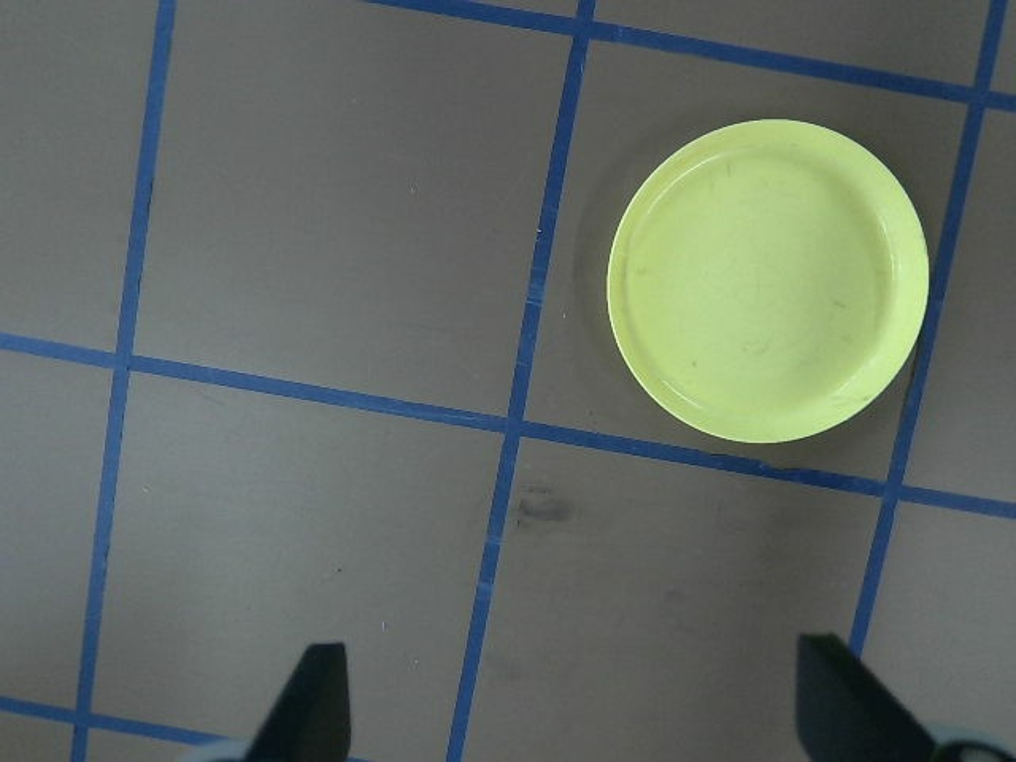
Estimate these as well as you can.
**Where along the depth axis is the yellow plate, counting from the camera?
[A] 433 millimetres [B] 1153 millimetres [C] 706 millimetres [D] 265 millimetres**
[A] 433 millimetres

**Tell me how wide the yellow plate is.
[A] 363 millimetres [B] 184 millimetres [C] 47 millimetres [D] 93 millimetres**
[B] 184 millimetres

